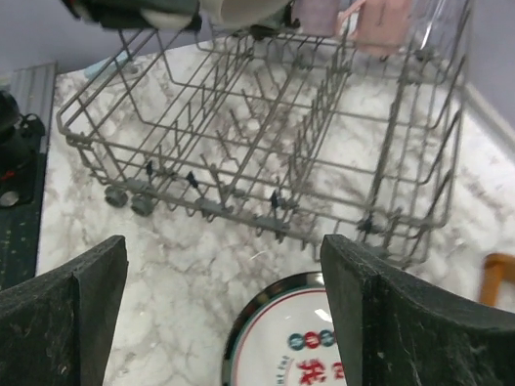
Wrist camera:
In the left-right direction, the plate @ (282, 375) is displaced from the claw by 5 cm to the right.
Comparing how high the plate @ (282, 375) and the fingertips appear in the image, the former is lower.
